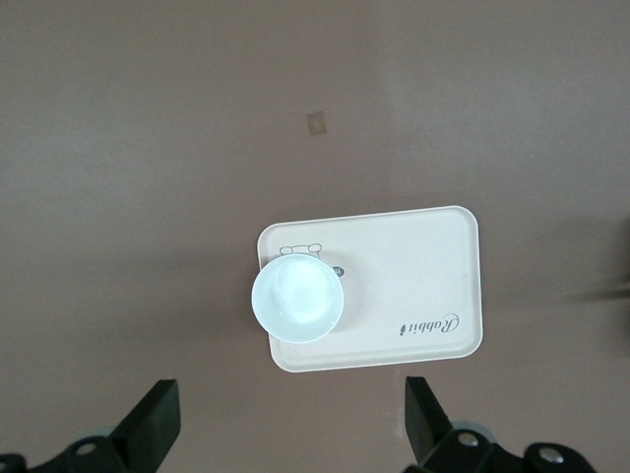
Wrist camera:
Report the distance the white bowl at (298, 291) lies ahead of the fingertips along the gripper's heading. Report lengths in mm. Number only. -> 363
